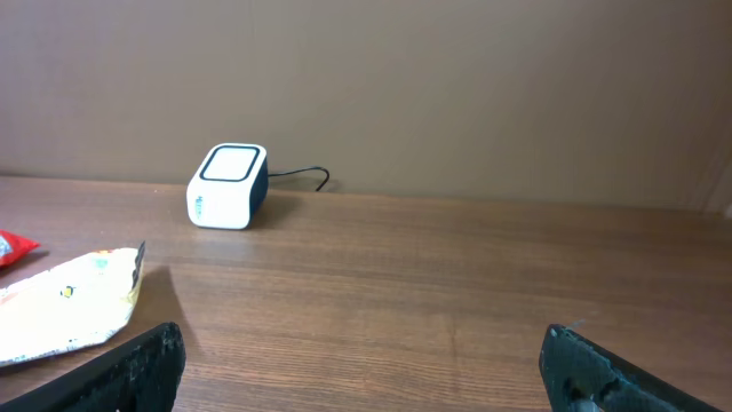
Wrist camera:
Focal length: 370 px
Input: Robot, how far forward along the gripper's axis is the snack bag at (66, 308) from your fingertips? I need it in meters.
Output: Approx. 0.172 m.
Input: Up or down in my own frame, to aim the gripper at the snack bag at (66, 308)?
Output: Down.
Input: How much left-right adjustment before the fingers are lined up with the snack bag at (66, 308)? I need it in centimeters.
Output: Left by 25.0 cm.
